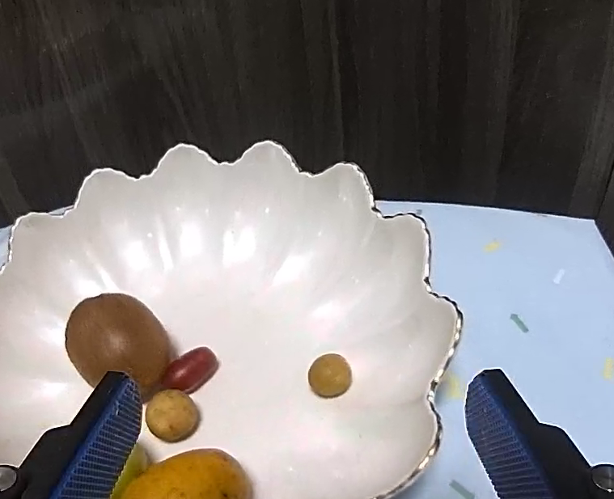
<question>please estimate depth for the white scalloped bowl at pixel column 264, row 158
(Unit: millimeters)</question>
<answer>approx. 325 millimetres</answer>
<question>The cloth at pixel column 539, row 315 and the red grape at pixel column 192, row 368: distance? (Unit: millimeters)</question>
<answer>approx. 212 millimetres</answer>
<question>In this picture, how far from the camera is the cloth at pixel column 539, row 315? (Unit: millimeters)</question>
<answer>approx. 290 millimetres</answer>
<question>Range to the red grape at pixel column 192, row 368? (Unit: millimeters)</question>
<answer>approx. 263 millimetres</answer>
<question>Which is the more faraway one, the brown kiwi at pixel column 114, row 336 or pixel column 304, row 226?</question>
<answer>pixel column 304, row 226</answer>
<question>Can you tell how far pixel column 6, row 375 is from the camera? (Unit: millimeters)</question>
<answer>approx. 254 millimetres</answer>
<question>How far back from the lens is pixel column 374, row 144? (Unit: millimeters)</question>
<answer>approx. 627 millimetres</answer>
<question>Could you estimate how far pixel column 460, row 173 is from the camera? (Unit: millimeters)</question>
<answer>approx. 507 millimetres</answer>
